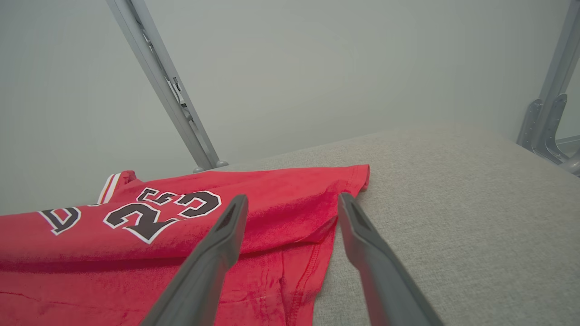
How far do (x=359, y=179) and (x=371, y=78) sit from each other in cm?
41.3

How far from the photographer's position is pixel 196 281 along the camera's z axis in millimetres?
65

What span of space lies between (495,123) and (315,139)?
0.51 meters

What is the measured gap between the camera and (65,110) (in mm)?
587

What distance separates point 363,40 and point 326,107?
0.573 feet

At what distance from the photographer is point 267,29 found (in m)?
0.50

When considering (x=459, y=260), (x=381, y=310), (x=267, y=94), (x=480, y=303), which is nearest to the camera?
(x=381, y=310)

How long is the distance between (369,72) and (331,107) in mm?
124

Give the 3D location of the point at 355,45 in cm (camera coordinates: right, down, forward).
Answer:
(15.5, -27.3, 51.6)

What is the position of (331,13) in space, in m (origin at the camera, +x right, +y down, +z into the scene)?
(0.093, -0.326, 0.483)

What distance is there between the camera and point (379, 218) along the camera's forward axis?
0.690 feet

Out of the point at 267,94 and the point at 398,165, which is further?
the point at 267,94

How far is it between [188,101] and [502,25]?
779mm

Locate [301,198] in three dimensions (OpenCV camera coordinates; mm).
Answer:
(12, 34, 214)

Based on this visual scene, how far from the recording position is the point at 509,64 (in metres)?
0.53

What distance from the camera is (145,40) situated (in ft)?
1.68

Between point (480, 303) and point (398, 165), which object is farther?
point (398, 165)

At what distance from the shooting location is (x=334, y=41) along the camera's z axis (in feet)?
1.68

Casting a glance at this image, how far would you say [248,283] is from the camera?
0.18m

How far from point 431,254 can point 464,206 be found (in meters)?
0.07

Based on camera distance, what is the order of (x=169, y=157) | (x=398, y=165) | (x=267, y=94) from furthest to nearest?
(x=169, y=157) → (x=267, y=94) → (x=398, y=165)

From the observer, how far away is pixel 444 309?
13.9cm

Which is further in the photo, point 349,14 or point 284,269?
point 349,14
